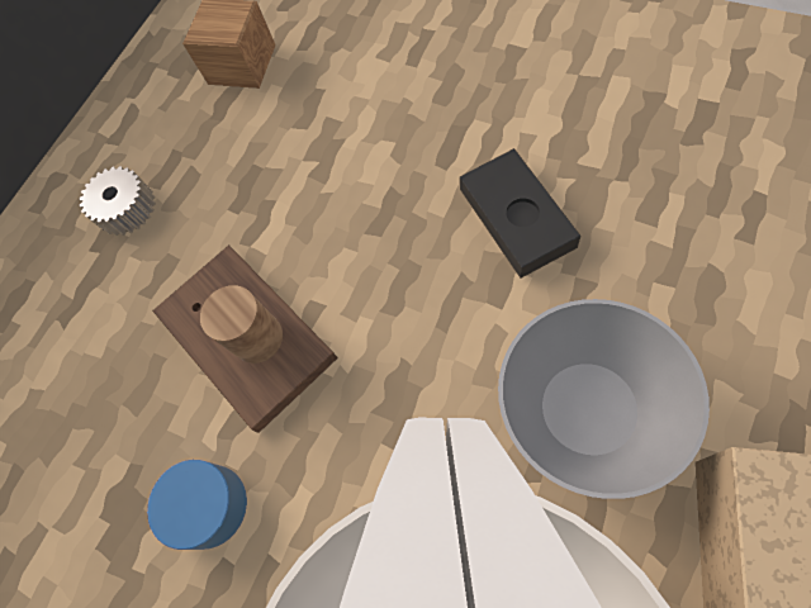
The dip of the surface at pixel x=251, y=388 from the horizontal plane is 0 deg.
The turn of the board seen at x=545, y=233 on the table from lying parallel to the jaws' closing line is 62 deg.
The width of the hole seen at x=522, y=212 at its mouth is 18 millimeters.
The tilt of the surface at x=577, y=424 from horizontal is 0 deg.
